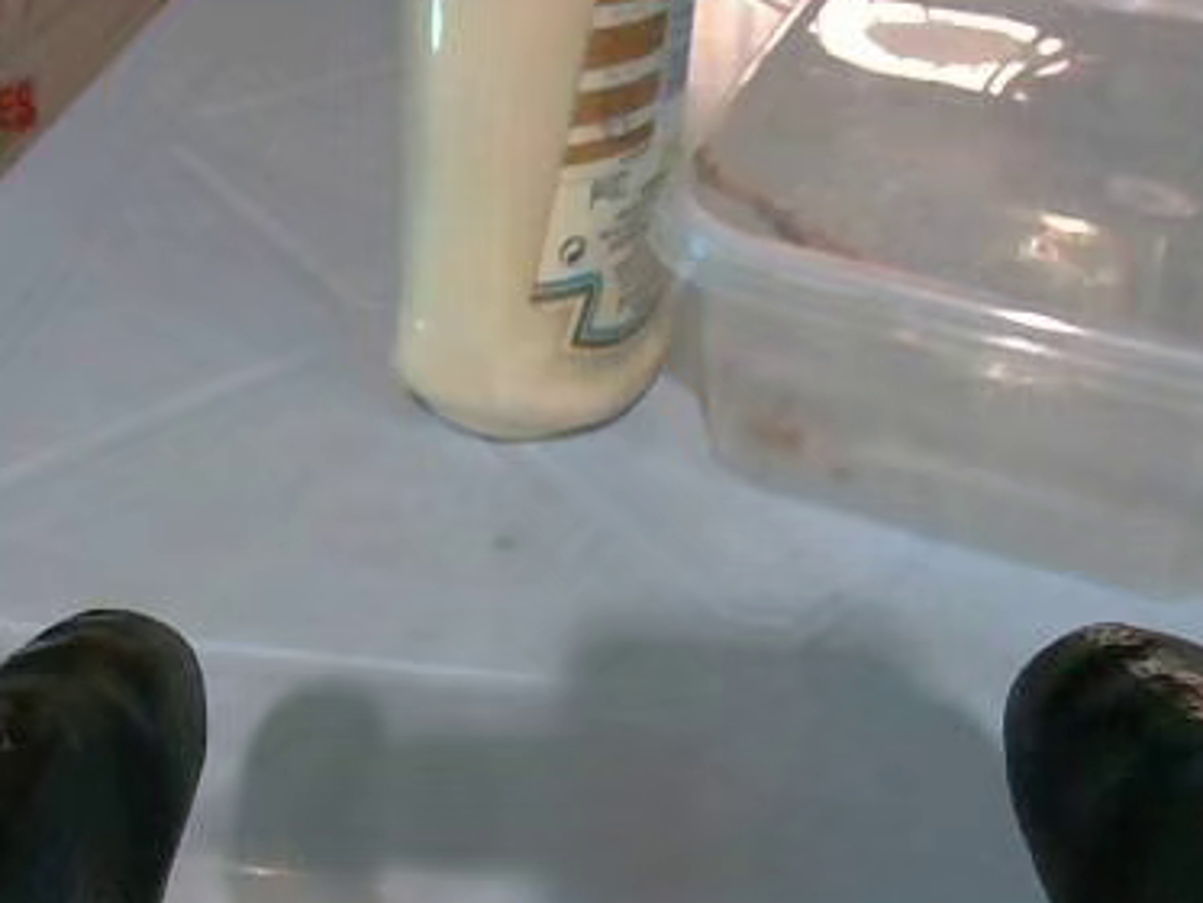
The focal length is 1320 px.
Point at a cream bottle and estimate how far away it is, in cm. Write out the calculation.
Pixel: (536, 175)
Edges: (407, 142), (674, 146)
Apparent size = √((674 − 407)² + (146 − 142)²) = 267 px
True size ≈ 4.3 cm
Distance from the camera = focal length × true size / apparent size = 1320 × 4.3 / 267 = 21.3 cm
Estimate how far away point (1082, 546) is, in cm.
21.4
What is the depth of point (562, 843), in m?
0.18
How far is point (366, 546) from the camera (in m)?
0.21
